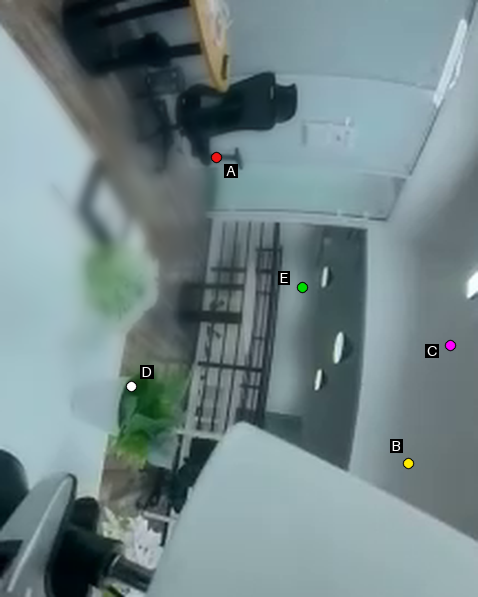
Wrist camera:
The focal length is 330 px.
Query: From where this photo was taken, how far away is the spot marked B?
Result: 11.1 feet
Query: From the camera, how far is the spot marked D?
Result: 1.6 feet
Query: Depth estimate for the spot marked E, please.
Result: 17.1 feet
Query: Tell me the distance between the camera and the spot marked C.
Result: 12.7 feet
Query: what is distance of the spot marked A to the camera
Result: 9.7 feet
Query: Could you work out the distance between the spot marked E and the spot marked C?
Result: 7.0 feet
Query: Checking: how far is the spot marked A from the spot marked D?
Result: 9.1 feet
